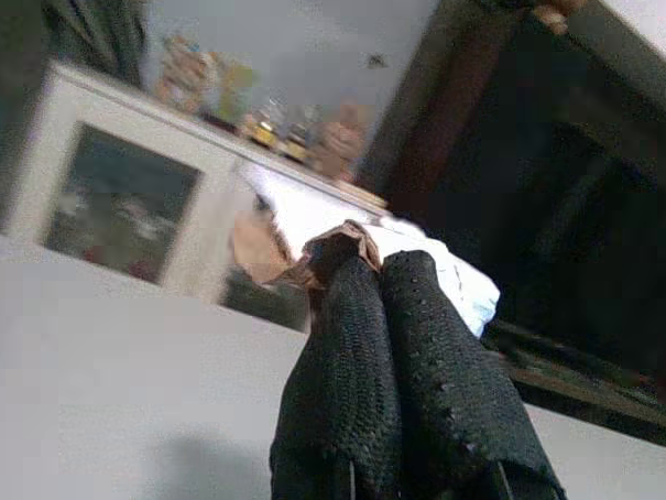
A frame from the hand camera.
Seen from the camera, the crumpled white tissue at (450, 280) lies at a depth of 5.4 inches.
Seen from the camera, the surface at (179, 86) lies at a depth of 42.6 inches.
Seen from the camera, the surface at (161, 264) lies at a depth of 38.7 inches.
